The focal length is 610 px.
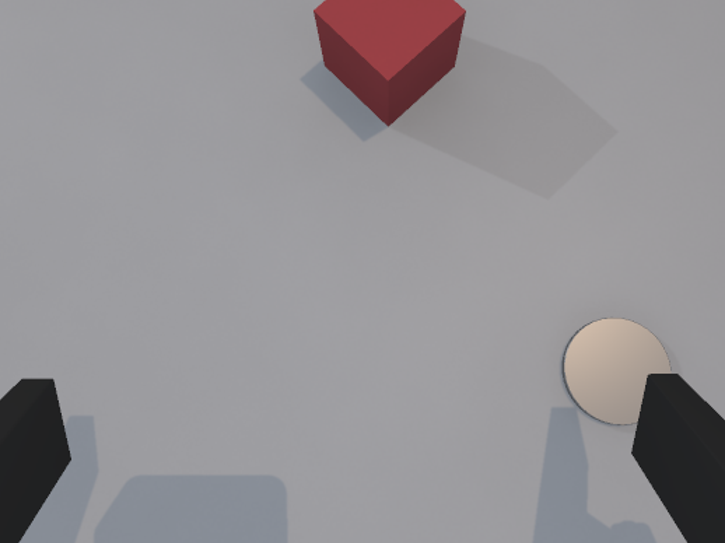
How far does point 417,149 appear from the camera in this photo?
149mm

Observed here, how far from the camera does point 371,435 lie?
13.7cm

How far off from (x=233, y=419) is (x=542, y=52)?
11.7 centimetres

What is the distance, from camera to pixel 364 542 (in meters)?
0.13

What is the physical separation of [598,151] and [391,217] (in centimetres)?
5.3

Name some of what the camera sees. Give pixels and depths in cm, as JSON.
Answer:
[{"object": "cube", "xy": [389, 34], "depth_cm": 13.0}, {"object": "coin", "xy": [612, 368], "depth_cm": 13.6}]

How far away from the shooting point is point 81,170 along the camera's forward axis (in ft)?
0.50

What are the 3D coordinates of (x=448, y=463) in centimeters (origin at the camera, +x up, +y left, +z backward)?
(-4.2, -1.9, -13.6)

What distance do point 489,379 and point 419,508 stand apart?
3.2 cm

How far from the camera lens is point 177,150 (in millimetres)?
152

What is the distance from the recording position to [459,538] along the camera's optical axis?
133 mm

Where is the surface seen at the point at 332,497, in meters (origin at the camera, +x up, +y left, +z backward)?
(-0.050, 0.007, -0.135)

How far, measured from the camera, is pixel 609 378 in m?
0.14

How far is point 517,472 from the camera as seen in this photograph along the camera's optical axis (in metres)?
0.14
